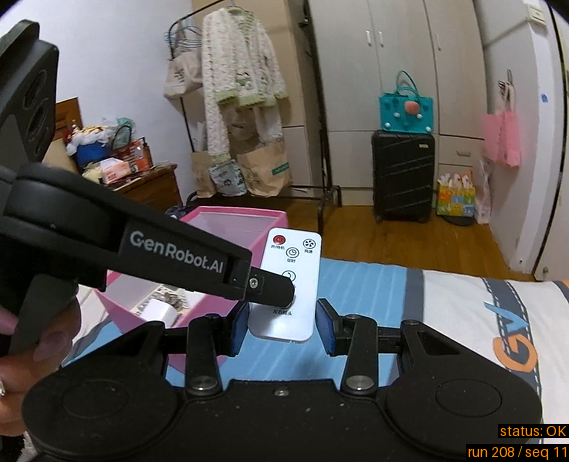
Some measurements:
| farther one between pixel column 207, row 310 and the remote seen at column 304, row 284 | pixel column 207, row 310 |
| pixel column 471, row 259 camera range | 105.3 cm |
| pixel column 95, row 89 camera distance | 101.3 cm |
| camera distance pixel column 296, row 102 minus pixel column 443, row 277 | 114.2 cm |
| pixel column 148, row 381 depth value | 5.3 cm |
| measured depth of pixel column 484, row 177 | 116.9 cm |
